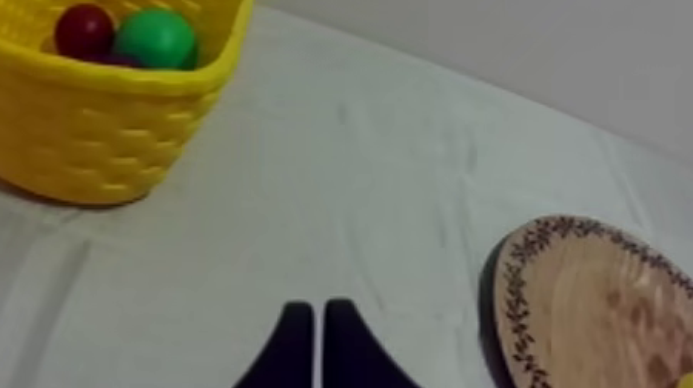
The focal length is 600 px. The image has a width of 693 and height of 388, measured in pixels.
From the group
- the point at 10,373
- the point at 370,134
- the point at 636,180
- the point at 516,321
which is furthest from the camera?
the point at 636,180

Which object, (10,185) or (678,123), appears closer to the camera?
(10,185)

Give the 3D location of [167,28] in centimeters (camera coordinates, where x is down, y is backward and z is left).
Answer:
(-11.9, -40.2, 12.8)

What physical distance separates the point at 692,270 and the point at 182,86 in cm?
52.9

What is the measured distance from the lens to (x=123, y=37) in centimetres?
39.6

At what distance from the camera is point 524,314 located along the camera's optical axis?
39.7 centimetres

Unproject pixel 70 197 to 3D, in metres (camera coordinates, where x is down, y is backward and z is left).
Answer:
(0.003, -0.335, 0.167)

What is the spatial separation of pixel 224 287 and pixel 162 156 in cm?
8.5

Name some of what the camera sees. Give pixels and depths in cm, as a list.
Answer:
- yellow basket (80, 80): 26.6 cm

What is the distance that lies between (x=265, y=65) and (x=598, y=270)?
1.160 feet

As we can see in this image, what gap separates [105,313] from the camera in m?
0.301

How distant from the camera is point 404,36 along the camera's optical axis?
66.4cm

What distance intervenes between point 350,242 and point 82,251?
179mm

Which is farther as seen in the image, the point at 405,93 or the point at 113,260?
the point at 405,93

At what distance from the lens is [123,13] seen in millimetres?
441

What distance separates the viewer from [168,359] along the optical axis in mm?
295

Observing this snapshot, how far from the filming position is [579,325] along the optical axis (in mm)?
414

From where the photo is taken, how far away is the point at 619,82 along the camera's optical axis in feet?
2.266
